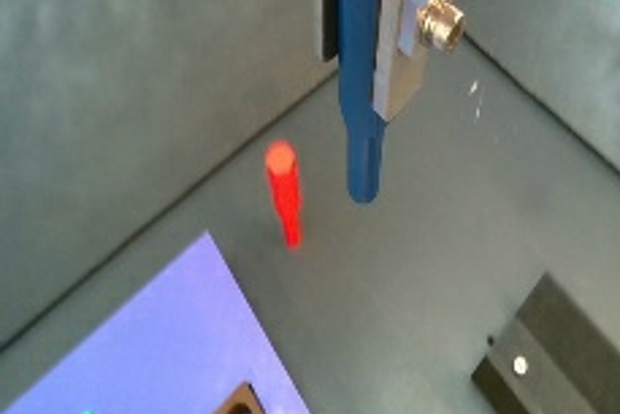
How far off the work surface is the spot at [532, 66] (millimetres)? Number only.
20
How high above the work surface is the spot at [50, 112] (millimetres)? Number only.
90
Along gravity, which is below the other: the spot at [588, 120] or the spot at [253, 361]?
spot at [588, 120]
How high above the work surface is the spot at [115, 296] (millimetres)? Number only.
0
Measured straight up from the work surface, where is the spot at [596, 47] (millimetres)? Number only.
60
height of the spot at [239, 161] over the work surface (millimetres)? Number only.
0
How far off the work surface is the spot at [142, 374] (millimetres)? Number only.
54
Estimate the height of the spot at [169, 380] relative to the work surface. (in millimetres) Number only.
53
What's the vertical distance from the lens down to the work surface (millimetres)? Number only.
366
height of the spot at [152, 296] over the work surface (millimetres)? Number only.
54
